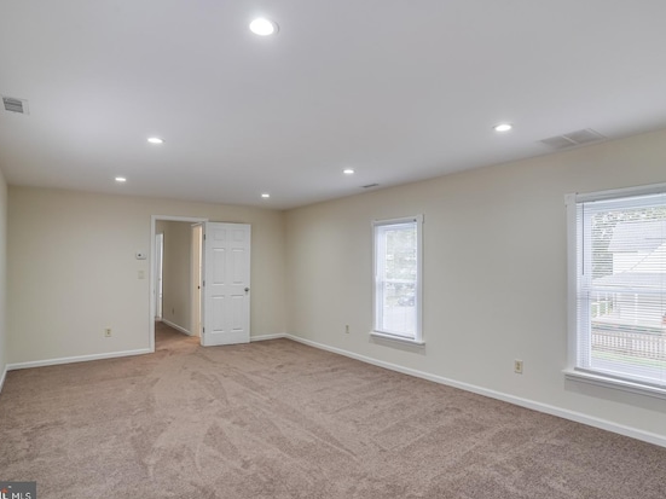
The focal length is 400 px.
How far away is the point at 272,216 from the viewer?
7.37m

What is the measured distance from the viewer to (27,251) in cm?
532

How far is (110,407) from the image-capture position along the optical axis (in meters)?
3.81

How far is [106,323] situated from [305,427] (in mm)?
3910

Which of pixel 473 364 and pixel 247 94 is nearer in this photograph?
pixel 247 94

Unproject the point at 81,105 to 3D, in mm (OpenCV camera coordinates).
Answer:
(-1605, -919, 2605)

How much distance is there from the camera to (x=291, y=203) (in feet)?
21.8

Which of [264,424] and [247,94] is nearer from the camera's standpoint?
[247,94]

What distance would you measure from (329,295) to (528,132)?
3.96 m

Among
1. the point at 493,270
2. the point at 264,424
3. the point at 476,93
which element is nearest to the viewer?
the point at 476,93

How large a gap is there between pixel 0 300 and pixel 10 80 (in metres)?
3.17

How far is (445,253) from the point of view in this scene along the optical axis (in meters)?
4.55

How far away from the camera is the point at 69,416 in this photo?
360cm

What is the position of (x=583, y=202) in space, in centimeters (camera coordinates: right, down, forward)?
(214, -40, 340)

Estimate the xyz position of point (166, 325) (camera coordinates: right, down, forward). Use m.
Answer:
(-3.62, 1.66, 8.82)

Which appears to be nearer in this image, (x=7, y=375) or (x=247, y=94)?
(x=247, y=94)

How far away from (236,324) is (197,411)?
3.20 meters

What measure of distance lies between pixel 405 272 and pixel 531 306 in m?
1.67

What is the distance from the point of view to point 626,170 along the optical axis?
316 centimetres

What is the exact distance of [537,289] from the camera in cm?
371

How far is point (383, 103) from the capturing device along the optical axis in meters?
2.56

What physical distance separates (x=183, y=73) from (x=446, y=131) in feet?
6.20

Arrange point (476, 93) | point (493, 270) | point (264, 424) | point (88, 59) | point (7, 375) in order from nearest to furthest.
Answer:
point (88, 59) < point (476, 93) < point (264, 424) < point (493, 270) < point (7, 375)
